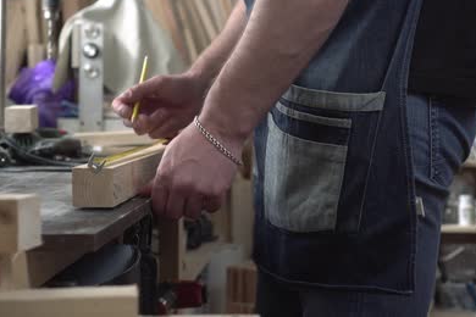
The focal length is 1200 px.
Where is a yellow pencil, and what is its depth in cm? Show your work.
Location: (140, 81)
Endpoints: (133, 122), (147, 56)
Size in pixels = √((147 - 133)² + (122 - 56)²) = 67 px
Real size ≈ 11.6 cm
Depth = focal length × real size / size in pixels = 1200 × 11.6 / 67 = 207.8 cm
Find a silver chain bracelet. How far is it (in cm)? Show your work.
Location: (216, 143)
Endpoints: (194, 121), (241, 166)
Size in pixels = √((241 - 194)² + (166 - 121)²) = 65 px
Real size ≈ 9.4 cm
Depth = focal length × real size / size in pixels = 1200 × 9.4 / 65 = 173.5 cm
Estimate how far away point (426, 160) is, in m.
1.822
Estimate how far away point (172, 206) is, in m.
1.758
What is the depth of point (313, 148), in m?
1.814
